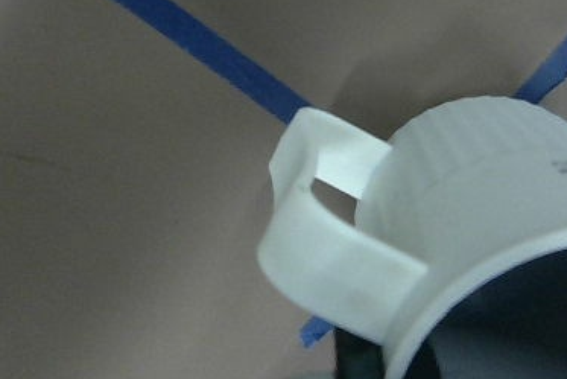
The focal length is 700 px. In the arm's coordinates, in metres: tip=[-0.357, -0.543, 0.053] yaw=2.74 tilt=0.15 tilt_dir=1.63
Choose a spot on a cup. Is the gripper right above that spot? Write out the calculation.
Cup: at (505, 242)
Spot straight below the gripper: (347, 231)
Gap right in the picture ~ 0.018 m
Gap up in the picture ~ 0.041 m
Picture right, in the arm's axes = (cos(yaw), sin(yaw)) = (cos(2.74), sin(2.74)) = (-0.920, 0.391)
Picture up, in the arm's axes = (-sin(yaw), cos(yaw)) = (-0.391, -0.920)
Move = gap right * picture right + gap up * picture up = 0.018 * (-0.920, 0.391) + 0.041 * (-0.391, -0.920) = (-0.033, -0.031) m
Goal = tip + move = (-0.357, -0.543) + (-0.033, -0.031) = (-0.390, -0.574) m
Distance to move = sqrt((-0.033)**2 + (-0.031)**2) = 0.045 m
Lined up (within 0.02 m)? 0.045 >= 0.02, so no
